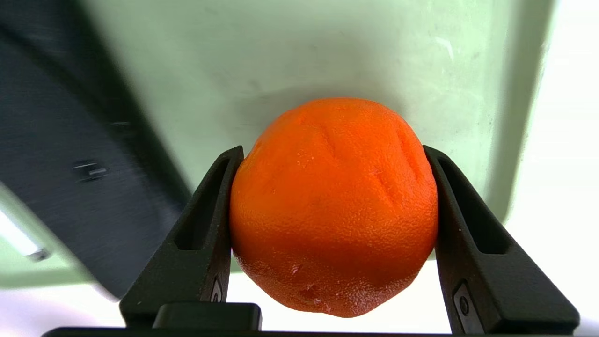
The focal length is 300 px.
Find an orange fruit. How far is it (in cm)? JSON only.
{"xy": [333, 219], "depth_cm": 7.9}
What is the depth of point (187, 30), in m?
0.122
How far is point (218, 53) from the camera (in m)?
0.126
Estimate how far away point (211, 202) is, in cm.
9.7
